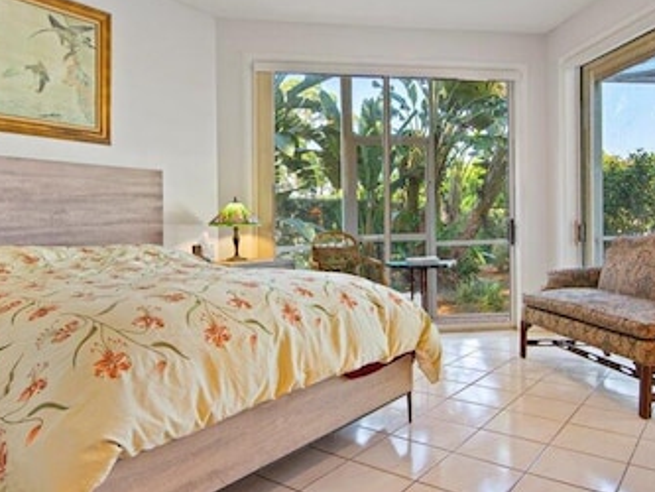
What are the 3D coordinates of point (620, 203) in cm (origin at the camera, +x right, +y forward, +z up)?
(234, 400, 34)

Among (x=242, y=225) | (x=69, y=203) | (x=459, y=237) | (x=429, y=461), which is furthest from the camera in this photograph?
(x=459, y=237)

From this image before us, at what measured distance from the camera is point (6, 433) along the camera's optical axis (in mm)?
1312

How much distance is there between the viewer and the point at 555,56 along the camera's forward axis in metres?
4.46

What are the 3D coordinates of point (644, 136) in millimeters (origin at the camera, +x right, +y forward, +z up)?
(2363, 3709, 818)

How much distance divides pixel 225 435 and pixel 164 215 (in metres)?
2.57

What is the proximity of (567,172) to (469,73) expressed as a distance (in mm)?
1236

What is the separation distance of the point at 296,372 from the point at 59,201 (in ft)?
7.37

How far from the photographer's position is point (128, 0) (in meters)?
3.68

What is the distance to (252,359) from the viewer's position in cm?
167

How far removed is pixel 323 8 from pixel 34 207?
2535 mm

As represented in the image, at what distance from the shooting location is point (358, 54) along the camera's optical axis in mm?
4413

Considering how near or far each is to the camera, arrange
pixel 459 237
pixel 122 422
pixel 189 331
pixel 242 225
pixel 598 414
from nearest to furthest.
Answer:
pixel 122 422, pixel 189 331, pixel 598 414, pixel 242 225, pixel 459 237

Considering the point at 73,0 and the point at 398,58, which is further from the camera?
the point at 398,58

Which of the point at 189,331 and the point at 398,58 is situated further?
the point at 398,58

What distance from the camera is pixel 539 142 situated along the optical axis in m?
4.63

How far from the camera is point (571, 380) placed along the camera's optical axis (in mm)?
3164

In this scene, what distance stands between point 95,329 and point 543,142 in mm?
4277

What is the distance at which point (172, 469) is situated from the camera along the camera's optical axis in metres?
1.53

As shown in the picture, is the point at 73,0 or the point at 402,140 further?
the point at 402,140

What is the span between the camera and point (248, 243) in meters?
4.30

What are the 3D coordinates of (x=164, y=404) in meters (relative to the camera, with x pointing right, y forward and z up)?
(-0.42, 1.40, -0.41)

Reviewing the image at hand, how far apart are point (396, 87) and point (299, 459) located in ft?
11.1
